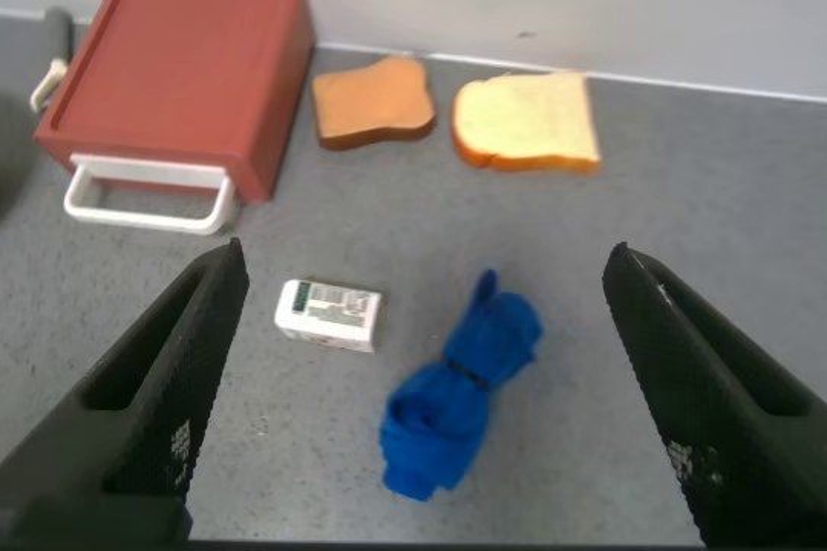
- Would you mind estimating how wide the white handle at (x=95, y=215) is in centimeters? Tell me briefly.
- That'd be about 5.9 cm.
- How far are the red box at (x=181, y=89) and the white handle at (x=95, y=215) from each other in centimeters? Tell me briefly.
- Roughly 13.6 cm in a straight line.
- Quick one: depth of the white handle at (x=95, y=215) in centimeters? Tell me briefly.
- That's 44.4 cm.
- The red box is how far from the camera in centimeters? Tell me briefly.
- 43.8 cm, roughly.
